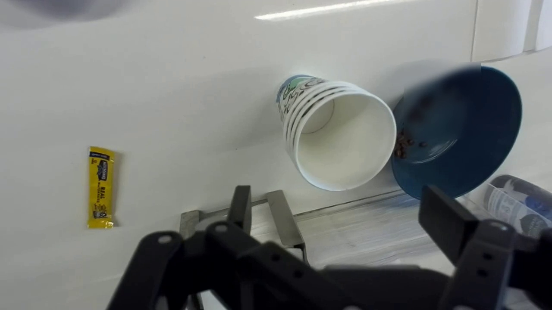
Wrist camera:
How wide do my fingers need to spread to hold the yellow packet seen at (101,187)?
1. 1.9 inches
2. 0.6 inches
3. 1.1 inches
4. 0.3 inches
3
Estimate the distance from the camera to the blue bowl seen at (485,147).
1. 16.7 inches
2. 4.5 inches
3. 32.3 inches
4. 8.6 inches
1
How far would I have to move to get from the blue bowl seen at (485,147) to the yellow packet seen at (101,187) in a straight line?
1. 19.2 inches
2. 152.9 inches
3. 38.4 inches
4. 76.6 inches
1
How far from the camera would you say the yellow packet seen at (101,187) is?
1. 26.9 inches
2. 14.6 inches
2
